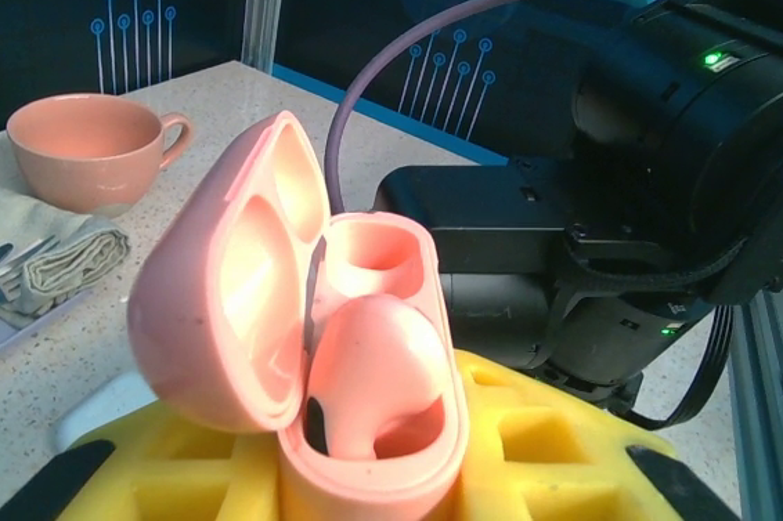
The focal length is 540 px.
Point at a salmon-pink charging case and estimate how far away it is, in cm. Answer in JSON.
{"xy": [219, 300], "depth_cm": 4.6}
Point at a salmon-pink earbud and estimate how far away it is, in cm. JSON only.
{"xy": [379, 368], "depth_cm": 5.4}
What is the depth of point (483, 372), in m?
0.07
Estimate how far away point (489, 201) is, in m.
0.17
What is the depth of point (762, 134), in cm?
13.4
